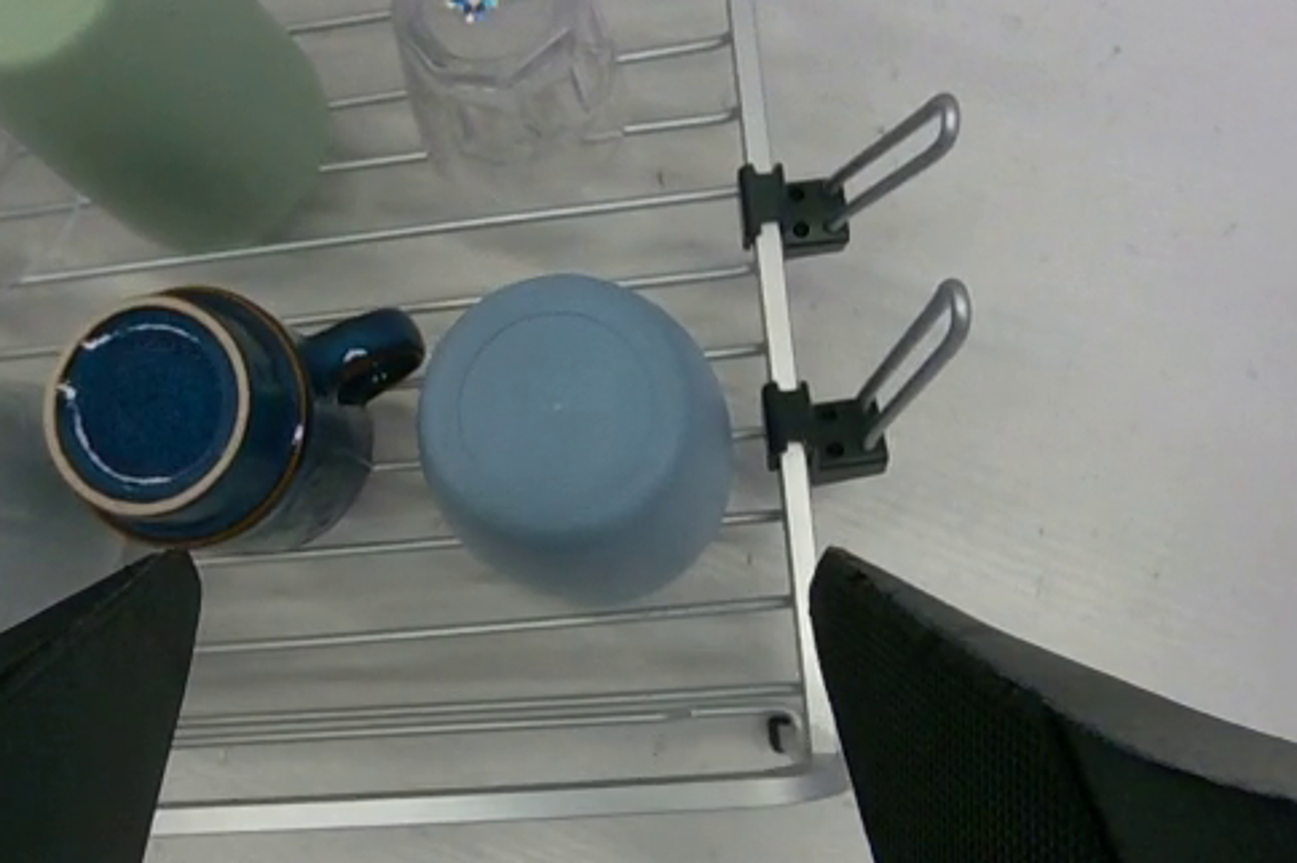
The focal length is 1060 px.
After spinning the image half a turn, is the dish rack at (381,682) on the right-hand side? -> yes
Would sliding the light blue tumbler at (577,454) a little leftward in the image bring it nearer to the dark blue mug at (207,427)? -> yes
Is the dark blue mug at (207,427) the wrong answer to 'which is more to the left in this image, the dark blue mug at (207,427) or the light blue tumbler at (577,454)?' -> no
